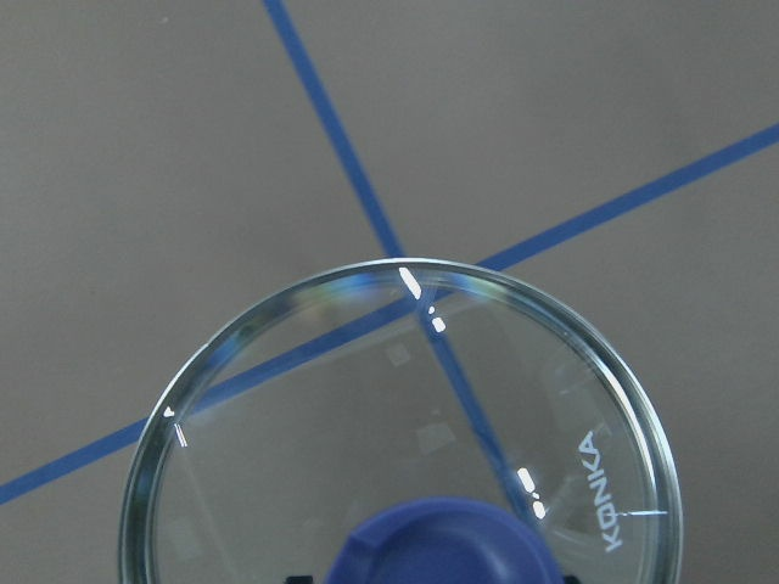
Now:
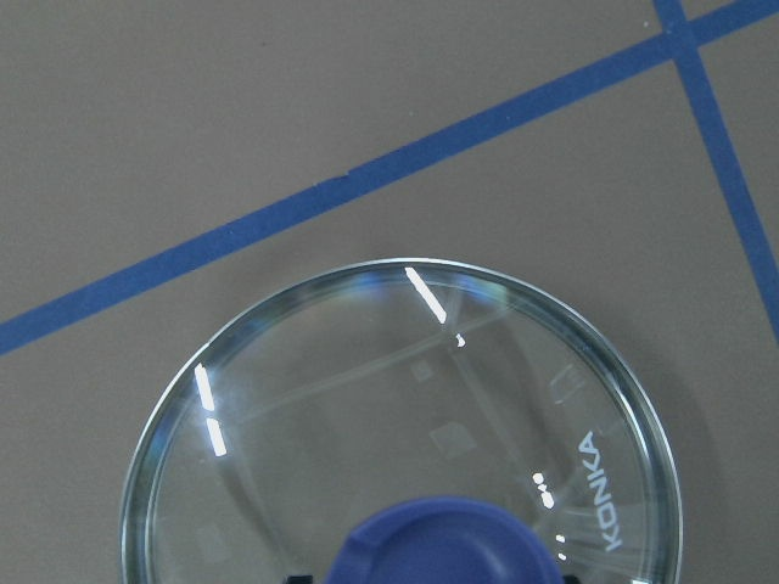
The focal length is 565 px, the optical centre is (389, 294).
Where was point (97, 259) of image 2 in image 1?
[33, 455]
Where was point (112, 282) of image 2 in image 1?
[41, 469]
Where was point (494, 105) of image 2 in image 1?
[276, 355]
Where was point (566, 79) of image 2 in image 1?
[322, 338]
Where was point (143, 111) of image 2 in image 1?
[60, 366]
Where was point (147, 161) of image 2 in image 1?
[63, 395]
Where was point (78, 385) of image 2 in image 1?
[20, 531]
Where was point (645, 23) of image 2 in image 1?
[372, 301]
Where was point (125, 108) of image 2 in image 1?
[51, 365]
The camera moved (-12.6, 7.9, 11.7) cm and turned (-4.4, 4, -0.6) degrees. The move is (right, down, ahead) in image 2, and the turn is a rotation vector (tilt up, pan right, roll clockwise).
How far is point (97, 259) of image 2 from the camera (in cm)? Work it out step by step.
In image 1: (33, 455)
Lens distortion: small
With the camera's turn undone = (33, 455) rotated by (4.4, -4, 0.6) degrees = (-19, 411)
Disparity in y = 411 − 259 = 152 px
Pixels from centre = 411 − 294 = 117 px
Depth = (focal length × move down − pixels from centre × move ahead) / disparity = (565 × 7.9 − 117 × 11.7) / 152 = (4463.5 − 1368.9) / 152 = 3094.6 / 152 = 20.4 cm
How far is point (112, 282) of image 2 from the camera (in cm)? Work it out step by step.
In image 1: (41, 469)
Lens distortion: small
With the camera's turn undone = (41, 469) rotated by (4.4, -4, 0.6) degrees = (-10, 426)
Disparity in y = 426 − 282 = 144 px
Pixels from centre = 426 − 294 = 132 px
Depth = (focal length × move down − pixels from centre × move ahead) / disparity = (565 × 7.9 − 132 × 11.7) / 144 = (4463.5 − 1544.4) / 144 = 2919.1 / 144 = 20.3 cm
